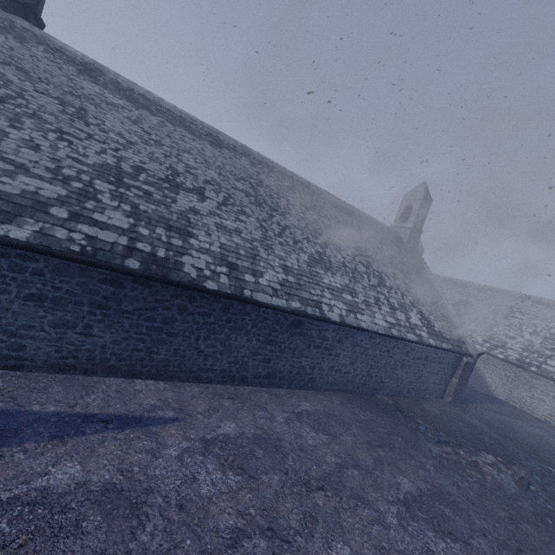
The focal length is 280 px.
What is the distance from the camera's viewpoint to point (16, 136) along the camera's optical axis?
6.97 metres

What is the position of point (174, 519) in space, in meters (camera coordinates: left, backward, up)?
(1.58, -4.26, -3.71)

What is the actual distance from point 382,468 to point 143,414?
622 centimetres

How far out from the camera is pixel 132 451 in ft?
17.0

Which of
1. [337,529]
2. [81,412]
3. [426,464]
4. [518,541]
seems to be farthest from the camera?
[426,464]

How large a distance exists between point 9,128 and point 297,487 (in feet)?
35.7

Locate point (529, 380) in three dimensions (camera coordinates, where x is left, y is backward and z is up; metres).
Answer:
(-18.17, -20.02, -7.41)

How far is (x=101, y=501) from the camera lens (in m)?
4.14

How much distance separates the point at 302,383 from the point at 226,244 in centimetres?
580

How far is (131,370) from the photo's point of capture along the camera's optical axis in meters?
7.35

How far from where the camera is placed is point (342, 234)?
47.6ft

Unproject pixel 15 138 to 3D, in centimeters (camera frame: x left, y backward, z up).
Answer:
(655, -693, 348)

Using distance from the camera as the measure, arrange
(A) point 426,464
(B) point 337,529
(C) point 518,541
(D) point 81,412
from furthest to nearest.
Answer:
1. (A) point 426,464
2. (C) point 518,541
3. (D) point 81,412
4. (B) point 337,529

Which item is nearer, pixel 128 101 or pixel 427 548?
pixel 427 548

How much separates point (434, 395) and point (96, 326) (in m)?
16.3

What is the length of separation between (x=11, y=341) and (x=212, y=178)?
7.84 m

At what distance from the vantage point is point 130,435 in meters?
5.53

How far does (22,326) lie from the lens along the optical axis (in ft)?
19.9

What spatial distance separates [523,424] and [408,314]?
10513mm

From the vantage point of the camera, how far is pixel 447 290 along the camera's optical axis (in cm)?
3092

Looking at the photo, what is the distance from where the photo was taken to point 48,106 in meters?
8.23

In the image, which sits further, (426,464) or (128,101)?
(128,101)

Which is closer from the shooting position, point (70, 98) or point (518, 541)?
point (518, 541)
